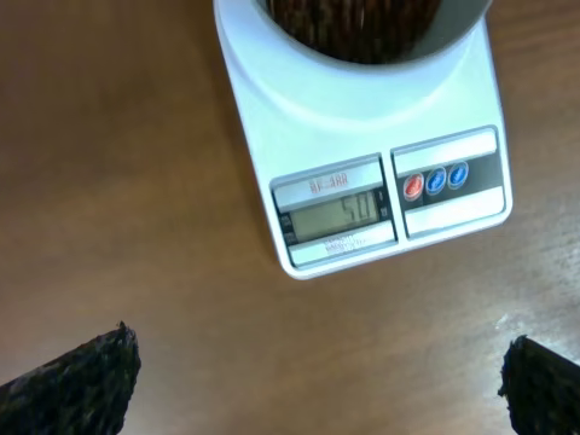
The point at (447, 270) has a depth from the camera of 257 millimetres.
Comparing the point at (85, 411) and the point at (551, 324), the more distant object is the point at (551, 324).
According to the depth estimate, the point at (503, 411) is 267 millimetres from the camera.
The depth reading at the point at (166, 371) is 261 millimetres.
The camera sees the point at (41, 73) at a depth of 246 millimetres.
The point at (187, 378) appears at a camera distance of 261 millimetres.
